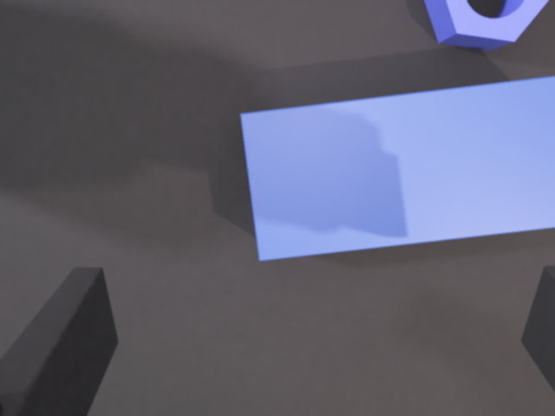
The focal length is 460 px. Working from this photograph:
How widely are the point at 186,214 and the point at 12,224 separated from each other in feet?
0.216

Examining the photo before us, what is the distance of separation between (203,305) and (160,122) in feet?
0.233

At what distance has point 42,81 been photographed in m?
0.163

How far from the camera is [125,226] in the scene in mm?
172

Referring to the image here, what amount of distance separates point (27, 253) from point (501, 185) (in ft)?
0.557

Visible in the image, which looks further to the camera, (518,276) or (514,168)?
(518,276)

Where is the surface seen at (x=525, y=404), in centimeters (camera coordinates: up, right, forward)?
(-7.9, 10.0, 18.4)

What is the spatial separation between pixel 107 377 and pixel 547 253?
0.178m

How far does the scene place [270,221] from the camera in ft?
0.473

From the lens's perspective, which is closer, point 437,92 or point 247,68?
point 437,92

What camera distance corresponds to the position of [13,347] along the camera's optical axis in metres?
0.079

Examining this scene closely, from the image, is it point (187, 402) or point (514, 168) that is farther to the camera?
point (187, 402)

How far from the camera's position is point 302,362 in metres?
0.181

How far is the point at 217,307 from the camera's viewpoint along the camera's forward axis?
0.177m

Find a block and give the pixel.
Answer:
(402, 168)

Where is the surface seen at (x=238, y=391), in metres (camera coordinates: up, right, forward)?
(-0.074, -0.015, 0.183)

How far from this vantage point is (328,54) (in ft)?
0.528

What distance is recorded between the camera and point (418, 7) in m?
0.158
